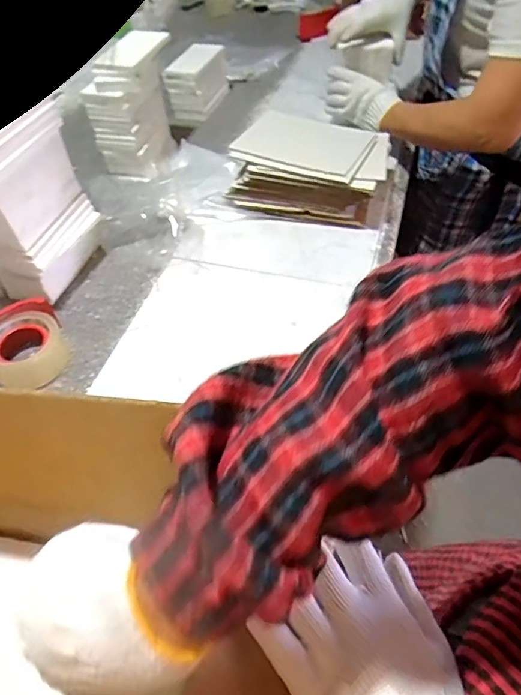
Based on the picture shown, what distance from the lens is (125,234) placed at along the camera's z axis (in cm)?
80.9

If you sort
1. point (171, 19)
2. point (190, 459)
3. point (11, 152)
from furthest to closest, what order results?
point (171, 19)
point (11, 152)
point (190, 459)

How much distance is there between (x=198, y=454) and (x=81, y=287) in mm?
614

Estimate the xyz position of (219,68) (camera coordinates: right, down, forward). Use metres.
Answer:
(-0.095, -0.653, 1.123)

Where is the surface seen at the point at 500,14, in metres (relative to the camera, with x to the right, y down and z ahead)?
(0.343, -0.477, 0.685)

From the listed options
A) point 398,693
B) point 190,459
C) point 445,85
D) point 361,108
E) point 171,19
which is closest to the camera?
point 190,459

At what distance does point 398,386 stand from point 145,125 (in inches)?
33.44

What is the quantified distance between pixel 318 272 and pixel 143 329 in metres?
0.271

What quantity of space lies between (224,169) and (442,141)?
1.252 ft

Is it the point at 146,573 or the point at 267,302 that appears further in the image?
the point at 267,302

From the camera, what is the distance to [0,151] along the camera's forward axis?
1.890 ft

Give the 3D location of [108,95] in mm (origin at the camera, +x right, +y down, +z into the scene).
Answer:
(-262, -435, 827)

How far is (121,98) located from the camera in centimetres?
82.9

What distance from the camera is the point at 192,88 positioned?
1.060 meters

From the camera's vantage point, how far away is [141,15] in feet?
4.997

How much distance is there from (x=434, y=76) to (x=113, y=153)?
595mm

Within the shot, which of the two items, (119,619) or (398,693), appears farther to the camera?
(398,693)

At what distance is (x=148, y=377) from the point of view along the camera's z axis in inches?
24.16

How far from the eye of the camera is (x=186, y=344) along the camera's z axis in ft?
2.114

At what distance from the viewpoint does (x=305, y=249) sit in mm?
749

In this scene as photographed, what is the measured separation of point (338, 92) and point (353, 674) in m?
0.963

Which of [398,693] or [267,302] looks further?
[267,302]

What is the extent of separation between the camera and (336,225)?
0.785 m
